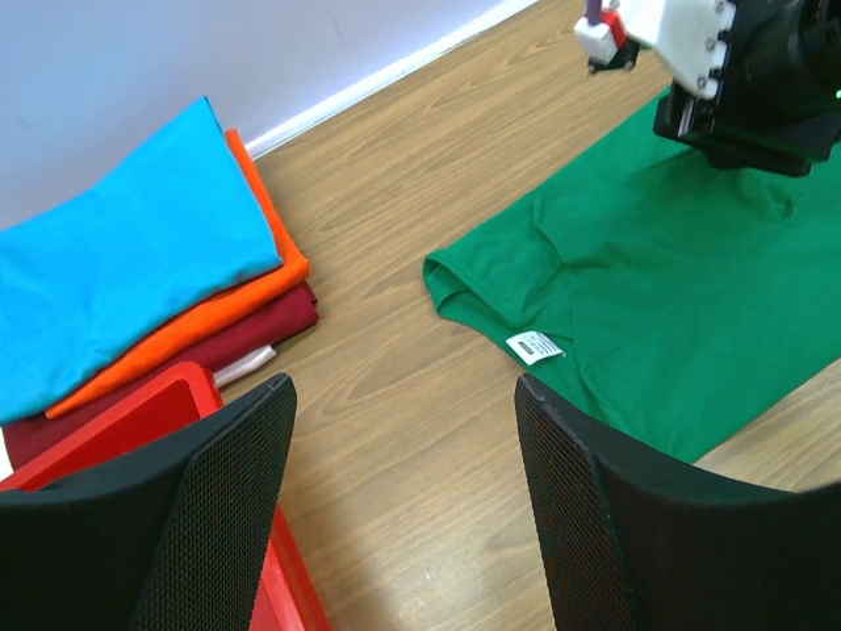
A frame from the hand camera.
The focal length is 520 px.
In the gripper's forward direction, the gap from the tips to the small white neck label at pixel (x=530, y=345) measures 142 mm.
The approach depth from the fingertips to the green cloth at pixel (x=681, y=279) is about 181 mm.
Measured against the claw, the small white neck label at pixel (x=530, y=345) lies right.
